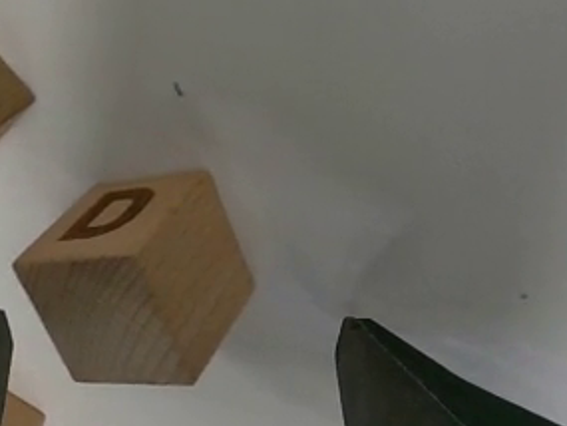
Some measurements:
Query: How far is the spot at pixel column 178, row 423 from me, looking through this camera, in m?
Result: 0.196
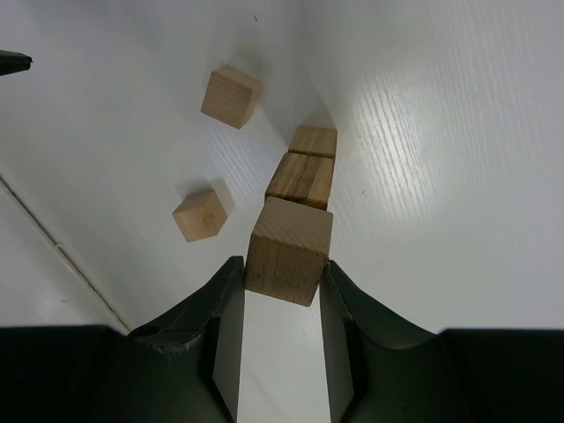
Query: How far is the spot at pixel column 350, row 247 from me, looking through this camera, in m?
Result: 0.308
